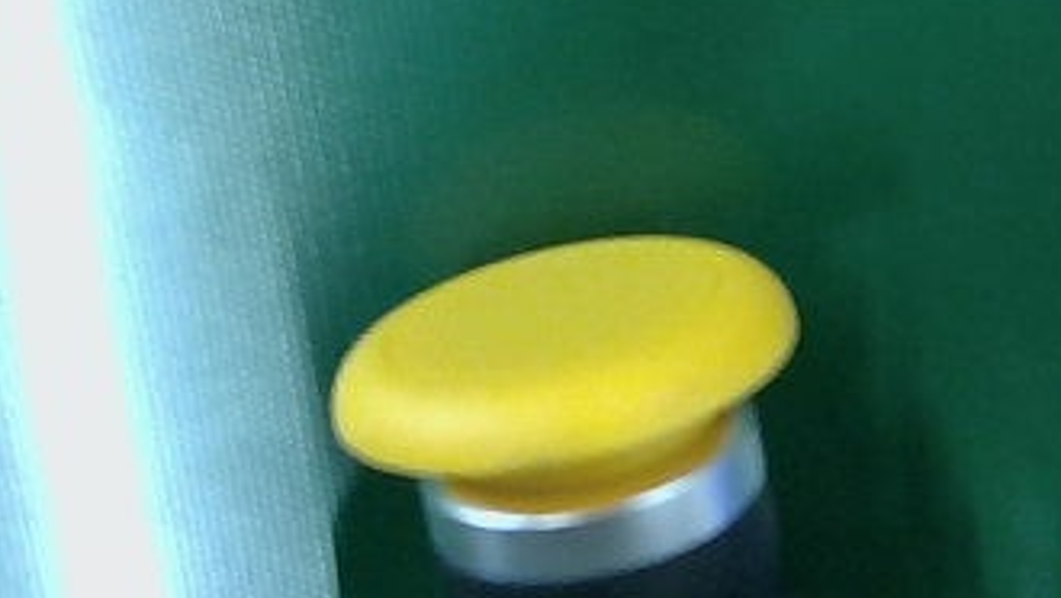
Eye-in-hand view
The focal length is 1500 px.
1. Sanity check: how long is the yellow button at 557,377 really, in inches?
1.7
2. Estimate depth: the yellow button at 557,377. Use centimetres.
12.6
